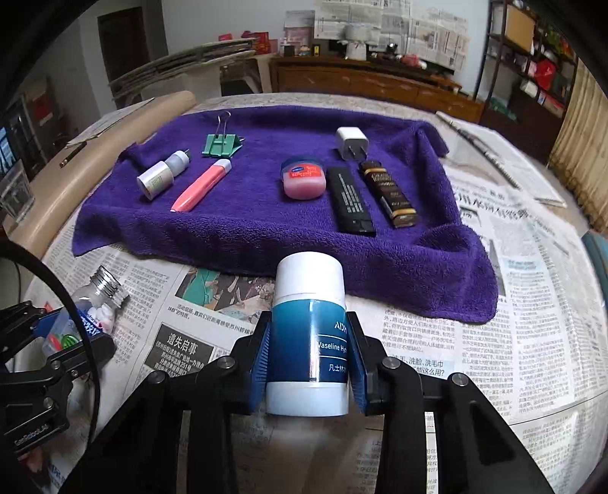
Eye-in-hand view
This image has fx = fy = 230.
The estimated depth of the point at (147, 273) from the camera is 0.147 m.
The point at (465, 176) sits 0.225 m from the camera.
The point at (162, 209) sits 0.183 m from the camera.
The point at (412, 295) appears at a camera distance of 0.121 m.
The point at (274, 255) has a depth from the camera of 0.126 m.
